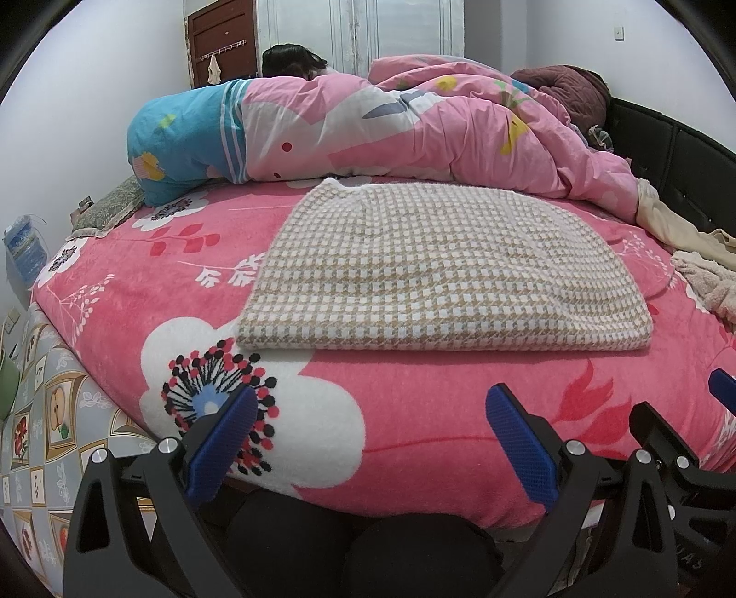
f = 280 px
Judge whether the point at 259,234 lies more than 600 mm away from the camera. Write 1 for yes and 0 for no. 0
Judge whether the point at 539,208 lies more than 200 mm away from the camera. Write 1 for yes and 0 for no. 1
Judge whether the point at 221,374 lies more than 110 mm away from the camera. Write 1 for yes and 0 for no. 1
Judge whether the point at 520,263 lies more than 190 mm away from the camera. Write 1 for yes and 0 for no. 1
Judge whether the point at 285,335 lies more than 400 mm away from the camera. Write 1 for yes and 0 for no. 0
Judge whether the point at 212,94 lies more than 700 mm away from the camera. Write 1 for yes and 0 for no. 0
